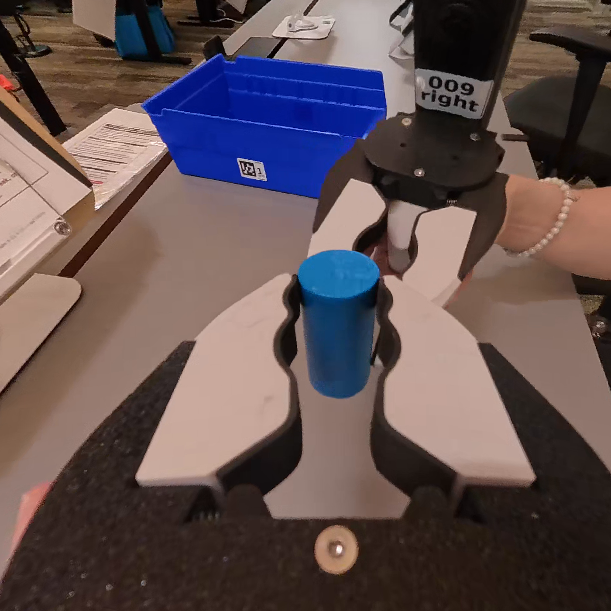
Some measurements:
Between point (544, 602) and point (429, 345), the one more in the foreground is point (544, 602).
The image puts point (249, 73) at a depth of 24 inches.
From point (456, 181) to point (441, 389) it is 6 inches.
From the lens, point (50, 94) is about 106 inches away.
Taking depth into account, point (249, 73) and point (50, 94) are 114 inches apart.
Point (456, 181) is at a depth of 7 inches.
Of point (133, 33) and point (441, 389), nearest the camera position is point (441, 389).
